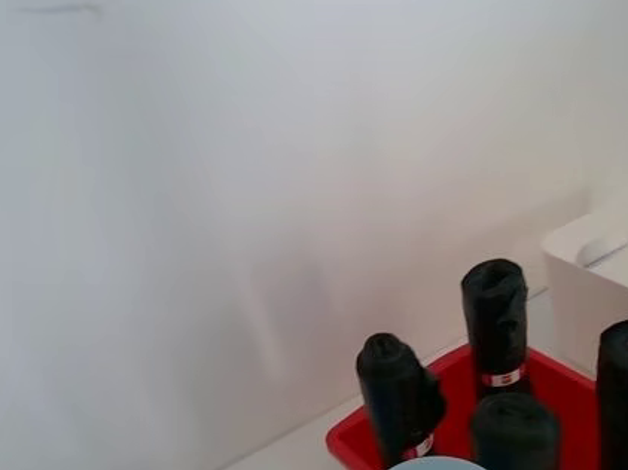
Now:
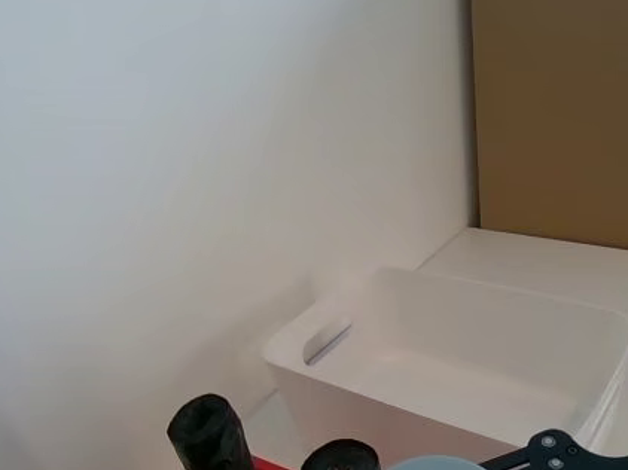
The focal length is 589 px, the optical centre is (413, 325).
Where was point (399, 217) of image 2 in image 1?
out of view
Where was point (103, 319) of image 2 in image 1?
[404, 183]
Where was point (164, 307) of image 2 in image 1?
[455, 184]
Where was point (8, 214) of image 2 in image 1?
[351, 64]
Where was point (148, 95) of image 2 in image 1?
out of view
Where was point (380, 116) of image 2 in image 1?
out of view
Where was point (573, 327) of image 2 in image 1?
out of view
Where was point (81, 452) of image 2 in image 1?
[363, 304]
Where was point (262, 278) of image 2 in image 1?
[546, 177]
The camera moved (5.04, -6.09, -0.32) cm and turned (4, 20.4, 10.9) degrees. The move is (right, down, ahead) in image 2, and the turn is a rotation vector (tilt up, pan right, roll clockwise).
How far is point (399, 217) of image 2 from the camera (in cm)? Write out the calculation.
In image 1: out of view, so can't triangulate
Depth ≈ 80.6 cm
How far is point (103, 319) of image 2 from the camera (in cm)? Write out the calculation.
In image 1: (404, 183)
Lens distortion: small
Without the rotation = (404, 183) rotated by (-4, -20.4, -10.9) degrees = (161, 242)
Shift in y = 242 - 319 = -77 px
Pixels from centre = 242 - 325 = -83 px
Depth = (focal length × move down - pixels from centre × move ahead) / shift = (589 × (-6.09) - (-83) × (-0.32)) / (-77) = (-3587.01 - 26.56) / (-77) = -3613.57 / (-77) = 46.9 cm
